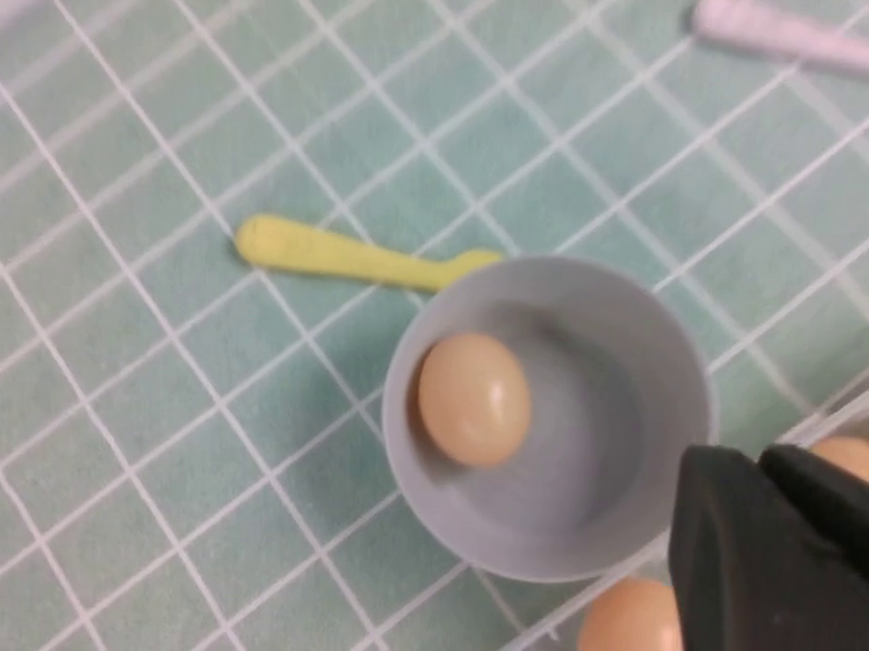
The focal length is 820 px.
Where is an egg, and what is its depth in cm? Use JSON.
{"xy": [473, 398], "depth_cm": 33.1}
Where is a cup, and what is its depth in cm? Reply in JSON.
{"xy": [638, 406], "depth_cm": 34.8}
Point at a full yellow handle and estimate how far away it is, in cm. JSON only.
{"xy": [356, 258], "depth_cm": 39.6}
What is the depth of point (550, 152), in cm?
40.2
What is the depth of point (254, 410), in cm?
38.8
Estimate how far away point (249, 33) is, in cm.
44.6
